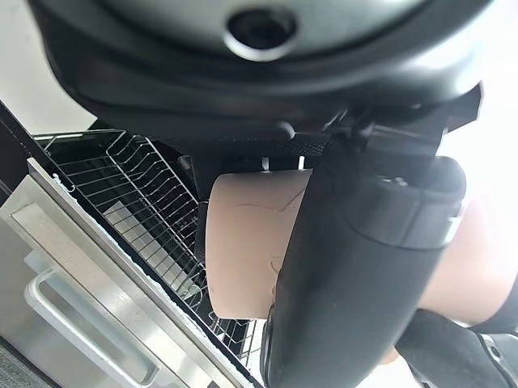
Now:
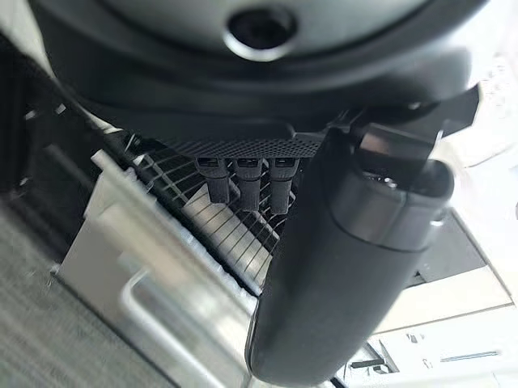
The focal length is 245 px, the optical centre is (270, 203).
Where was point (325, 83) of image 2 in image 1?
on the gripper
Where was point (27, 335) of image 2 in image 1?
out of view
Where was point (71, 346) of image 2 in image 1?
out of view
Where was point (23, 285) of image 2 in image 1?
out of view
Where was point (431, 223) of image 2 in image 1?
on the gripper
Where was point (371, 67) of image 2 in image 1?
on the gripper
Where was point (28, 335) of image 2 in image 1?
out of view
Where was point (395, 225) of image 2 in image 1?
on the gripper
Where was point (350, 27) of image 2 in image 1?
on the gripper
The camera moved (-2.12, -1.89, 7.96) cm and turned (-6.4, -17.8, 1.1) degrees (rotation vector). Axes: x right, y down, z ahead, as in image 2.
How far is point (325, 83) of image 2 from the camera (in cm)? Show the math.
In image 1: it moves with the camera, so can't triangulate
Depth ≈ 5.1 cm
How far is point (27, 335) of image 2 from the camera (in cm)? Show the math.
In image 1: out of view, so can't triangulate
Depth ≈ 49.3 cm
